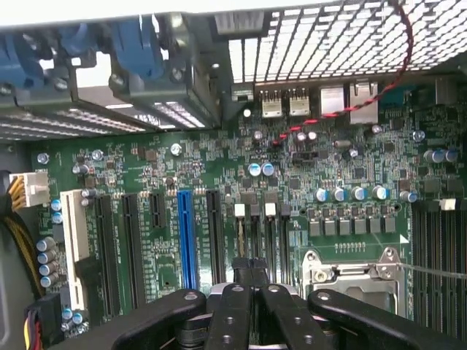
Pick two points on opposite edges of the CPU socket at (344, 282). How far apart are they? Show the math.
True span ≈ 7.4 cm
Edge pixels: (303, 283), (405, 281)
Span in the image = √((405 − 303)² + (283 − 281)²) = 102 px
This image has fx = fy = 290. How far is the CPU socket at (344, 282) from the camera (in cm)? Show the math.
Distance = focal length × true span / span in the image = 290 × 7.4 / 102 = 21.0 cm
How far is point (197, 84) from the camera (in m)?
0.11
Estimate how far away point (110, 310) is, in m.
0.21
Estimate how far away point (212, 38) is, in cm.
7.5
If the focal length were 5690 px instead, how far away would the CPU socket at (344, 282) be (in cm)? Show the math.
Distance = focal length × true span / span in the image = 5690 × 7.4 / 102 = 412.8 cm
